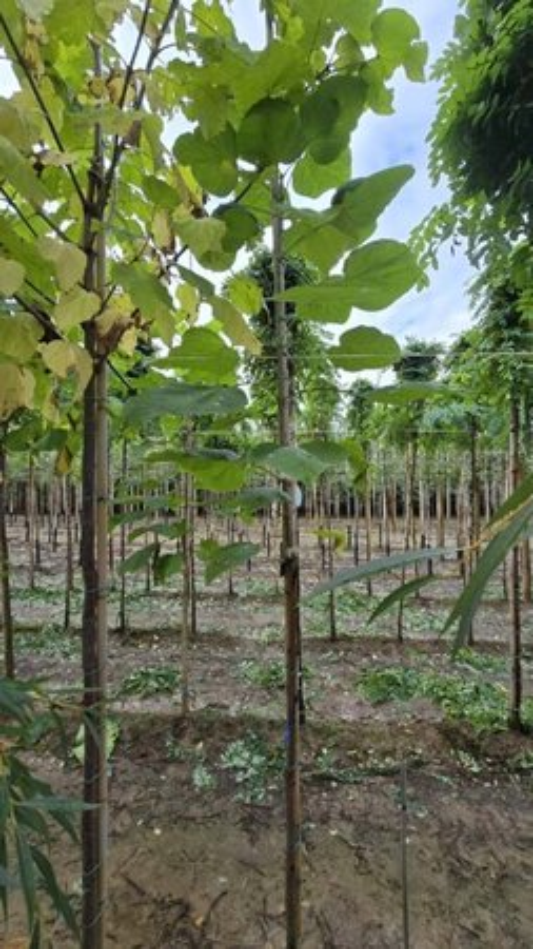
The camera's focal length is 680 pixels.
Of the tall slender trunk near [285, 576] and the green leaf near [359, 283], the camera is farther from the tall slender trunk.
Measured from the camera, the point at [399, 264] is 1.28 m away.
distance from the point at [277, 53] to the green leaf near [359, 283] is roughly 0.41 m
